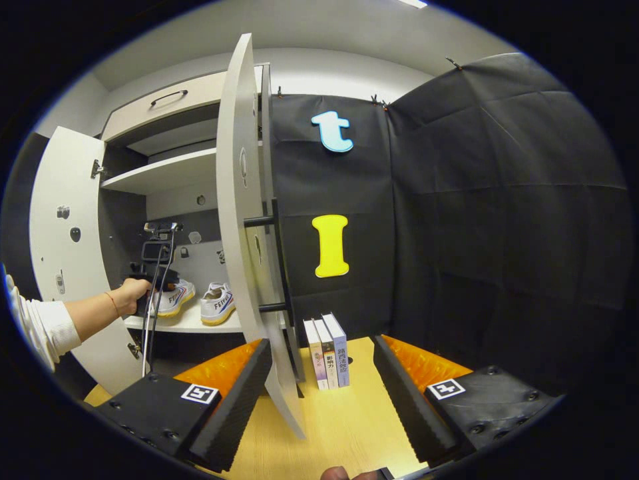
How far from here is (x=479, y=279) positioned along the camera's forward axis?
0.605 m

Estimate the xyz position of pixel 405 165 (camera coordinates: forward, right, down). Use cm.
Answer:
(92.1, 41.5, -41.1)

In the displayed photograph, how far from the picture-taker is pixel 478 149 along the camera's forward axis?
0.538m

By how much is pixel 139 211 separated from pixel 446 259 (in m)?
1.201

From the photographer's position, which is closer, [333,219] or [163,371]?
[163,371]

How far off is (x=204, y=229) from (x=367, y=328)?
96.8 centimetres

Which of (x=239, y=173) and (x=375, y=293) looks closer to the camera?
(x=239, y=173)

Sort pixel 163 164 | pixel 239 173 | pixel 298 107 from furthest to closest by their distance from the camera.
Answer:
pixel 298 107, pixel 163 164, pixel 239 173

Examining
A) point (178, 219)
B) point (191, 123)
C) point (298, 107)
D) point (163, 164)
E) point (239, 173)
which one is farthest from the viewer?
point (298, 107)

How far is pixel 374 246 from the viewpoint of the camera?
39.85 inches

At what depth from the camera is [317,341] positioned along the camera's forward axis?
20.80 inches

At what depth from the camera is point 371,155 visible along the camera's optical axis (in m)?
0.982

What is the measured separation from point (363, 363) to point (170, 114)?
1.092 m

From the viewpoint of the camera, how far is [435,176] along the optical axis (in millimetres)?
762

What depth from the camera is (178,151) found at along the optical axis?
0.597 meters

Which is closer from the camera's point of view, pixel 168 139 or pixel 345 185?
pixel 168 139

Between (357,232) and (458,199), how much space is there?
0.490 meters

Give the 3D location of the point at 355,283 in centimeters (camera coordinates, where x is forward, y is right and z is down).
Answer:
(100.9, 17.8, 23.7)

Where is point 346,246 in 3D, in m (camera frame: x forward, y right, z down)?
(0.986, 0.126, 0.033)

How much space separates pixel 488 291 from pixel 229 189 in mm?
828

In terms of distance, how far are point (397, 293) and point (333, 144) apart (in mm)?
914

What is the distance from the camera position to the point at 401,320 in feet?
3.299

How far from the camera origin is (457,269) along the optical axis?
704 millimetres
